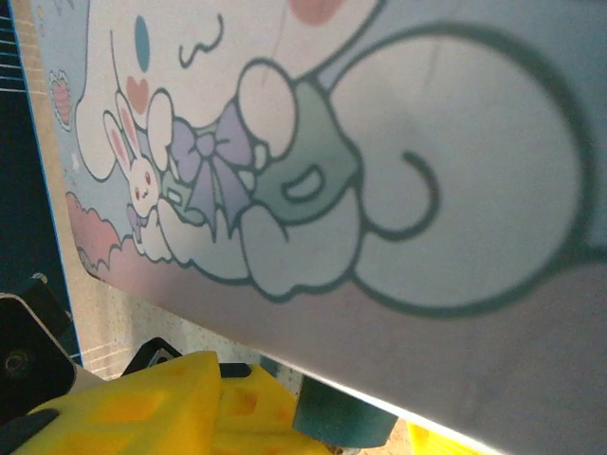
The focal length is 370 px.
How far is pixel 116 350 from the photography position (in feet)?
1.286

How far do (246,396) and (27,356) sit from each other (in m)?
0.071

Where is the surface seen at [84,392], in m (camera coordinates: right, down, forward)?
(-0.042, 0.031, 0.070)

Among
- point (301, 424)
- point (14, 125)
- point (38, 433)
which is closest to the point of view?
point (38, 433)

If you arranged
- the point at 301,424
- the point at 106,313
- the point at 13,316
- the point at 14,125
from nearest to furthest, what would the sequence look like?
the point at 301,424
the point at 13,316
the point at 106,313
the point at 14,125

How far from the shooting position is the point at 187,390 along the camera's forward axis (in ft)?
0.245

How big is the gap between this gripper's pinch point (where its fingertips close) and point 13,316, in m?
0.095

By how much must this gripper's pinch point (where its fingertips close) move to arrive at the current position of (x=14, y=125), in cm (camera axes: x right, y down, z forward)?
(-45.3, -19.9, 47.9)

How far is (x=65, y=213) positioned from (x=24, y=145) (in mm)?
207

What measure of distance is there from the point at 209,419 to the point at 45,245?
0.637m

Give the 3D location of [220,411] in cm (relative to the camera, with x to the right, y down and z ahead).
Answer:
(-2.6, 5.7, 11.5)

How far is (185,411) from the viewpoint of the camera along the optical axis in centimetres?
7.3

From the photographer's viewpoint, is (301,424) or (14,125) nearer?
(301,424)

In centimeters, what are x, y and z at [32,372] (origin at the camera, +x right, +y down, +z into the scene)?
(-8.7, 4.5, 11.8)

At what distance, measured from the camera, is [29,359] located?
0.118 meters

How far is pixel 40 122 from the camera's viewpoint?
1.638 ft

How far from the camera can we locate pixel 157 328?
0.286 m

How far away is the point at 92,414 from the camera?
0.214 ft

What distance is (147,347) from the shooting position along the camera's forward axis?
0.567 feet

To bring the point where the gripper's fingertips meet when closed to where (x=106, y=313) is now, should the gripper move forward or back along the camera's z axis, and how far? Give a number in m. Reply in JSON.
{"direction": "forward", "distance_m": 0.302}

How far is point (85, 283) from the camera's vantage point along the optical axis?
17.49 inches

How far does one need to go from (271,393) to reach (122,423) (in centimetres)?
6.4

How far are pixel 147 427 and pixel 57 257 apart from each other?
0.659m

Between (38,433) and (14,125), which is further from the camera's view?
(14,125)

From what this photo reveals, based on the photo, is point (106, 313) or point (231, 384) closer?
point (231, 384)

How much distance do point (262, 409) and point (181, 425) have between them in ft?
0.154
